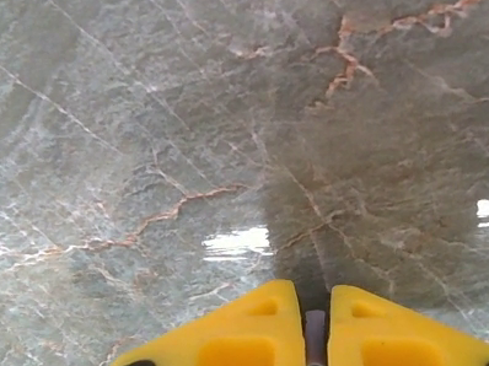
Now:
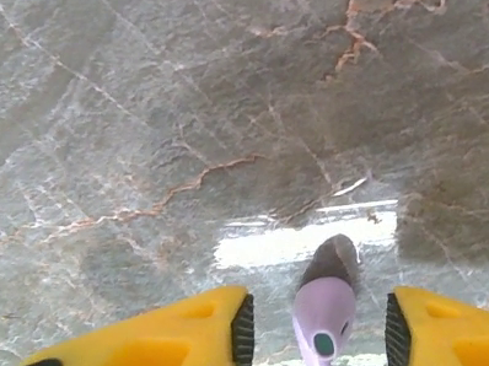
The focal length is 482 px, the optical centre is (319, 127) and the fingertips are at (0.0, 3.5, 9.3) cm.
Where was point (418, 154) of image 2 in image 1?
[417, 187]
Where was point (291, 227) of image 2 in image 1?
[277, 261]
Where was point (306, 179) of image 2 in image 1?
[293, 212]
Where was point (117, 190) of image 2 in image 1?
[87, 219]
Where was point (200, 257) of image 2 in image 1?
[179, 289]
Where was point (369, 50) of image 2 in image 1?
[363, 75]
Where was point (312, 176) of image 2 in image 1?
[300, 208]
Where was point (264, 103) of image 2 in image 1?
[247, 130]
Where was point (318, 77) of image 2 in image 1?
[307, 103]
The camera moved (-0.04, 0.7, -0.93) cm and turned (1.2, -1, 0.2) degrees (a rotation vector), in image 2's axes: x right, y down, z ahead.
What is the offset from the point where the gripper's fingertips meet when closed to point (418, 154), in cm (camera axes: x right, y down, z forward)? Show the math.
In image 1: (417, 187)
Lens distortion: small
Corrected for the turn = (417, 187) rotated by (-1.2, 1, -0.2) degrees = (426, 197)
Disparity in y = 197 - 154 = 43 px
Pixels from centre = 197 - 127 = 70 px
Depth = (focal length * move down - pixels from centre * move ahead) / disparity = (482 * 0.7 - 70 * (-0.93)) / 43 = (337.4 - (-65.1)) / 43 = 402.5 / 43 = 9.4 cm
Right of the camera = (x - centre x) * depth / focal length = (418 - 319) * 9.4 / 482 = 1.9 cm
Down from the camera = (y - centre y) * depth / focal length = (154 - 127) * 9.4 / 482 = 0.5 cm
From the fingertips = (right, down, depth) - fingertips = (1.9, 0.5, 9.4) - (0.0, 3.5, 9.3) = (1.9, -3.0, 0.1) cm
Between the fingers? no
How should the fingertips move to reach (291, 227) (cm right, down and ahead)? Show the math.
In image 1: (277, 261)
Lens distortion: small
Corrected for the turn = (277, 261) rotated by (-1.2, 1, -0.2) degrees = (286, 272)
Disparity in y = 272 - 227 = 45 px
Pixels from centre = 272 - 127 = 145 px
Depth = (focal length * move down - pixels from centre * move ahead) / disparity = (482 * 0.7 - 145 * (-0.93)) / 45 = (337.4 - (-134.85)) / 45 = 472.25 / 45 = 10.5 cm
Right of the camera = (x - centre x) * depth / focal length = (291 - 319) * 10.5 / 482 = -0.6 cm
Down from the camera = (y - centre y) * depth / focal length = (227 - 127) * 10.5 / 482 = 2.2 cm
From the fingertips = (right, down, depth) - fingertips = (-0.6, 2.2, 10.5) - (0.0, 3.5, 9.3) = (-0.6, -1.3, 1.2) cm
Between the fingers? no
